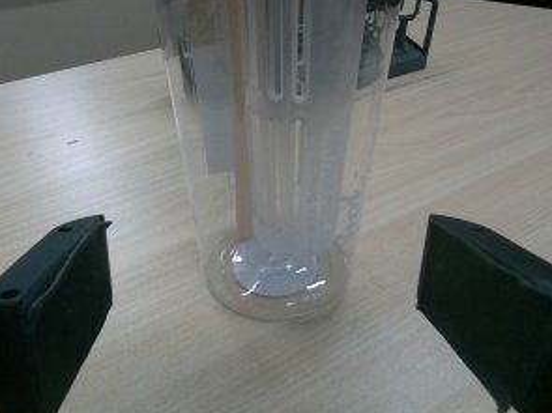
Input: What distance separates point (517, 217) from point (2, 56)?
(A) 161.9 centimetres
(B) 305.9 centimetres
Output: (A) 161.9 centimetres
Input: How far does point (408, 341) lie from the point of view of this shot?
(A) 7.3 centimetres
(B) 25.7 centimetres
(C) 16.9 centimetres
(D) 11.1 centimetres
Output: (C) 16.9 centimetres
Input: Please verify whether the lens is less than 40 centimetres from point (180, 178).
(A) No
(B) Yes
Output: (B) Yes
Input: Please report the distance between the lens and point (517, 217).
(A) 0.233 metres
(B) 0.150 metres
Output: (A) 0.233 metres
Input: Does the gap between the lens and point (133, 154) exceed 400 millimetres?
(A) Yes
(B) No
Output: (B) No
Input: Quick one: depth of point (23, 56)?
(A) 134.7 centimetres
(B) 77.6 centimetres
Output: (A) 134.7 centimetres
